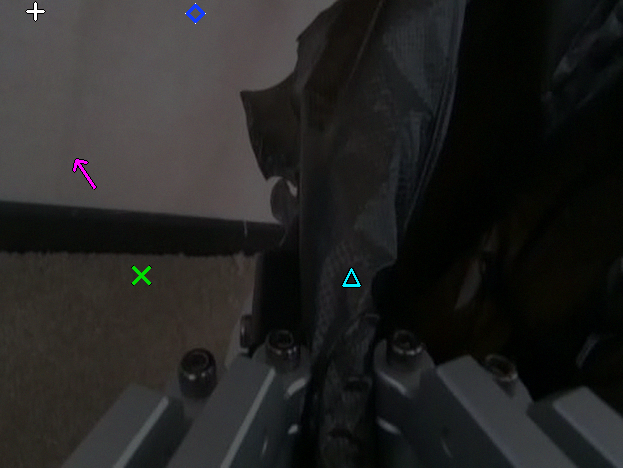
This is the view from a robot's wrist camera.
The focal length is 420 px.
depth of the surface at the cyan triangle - 0.09 meters
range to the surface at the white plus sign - 0.31 meters
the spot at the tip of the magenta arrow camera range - 0.41 meters
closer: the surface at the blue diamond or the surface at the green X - the surface at the blue diamond
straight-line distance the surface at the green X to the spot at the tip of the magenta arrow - 0.15 meters
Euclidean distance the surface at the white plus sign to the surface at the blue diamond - 0.13 meters
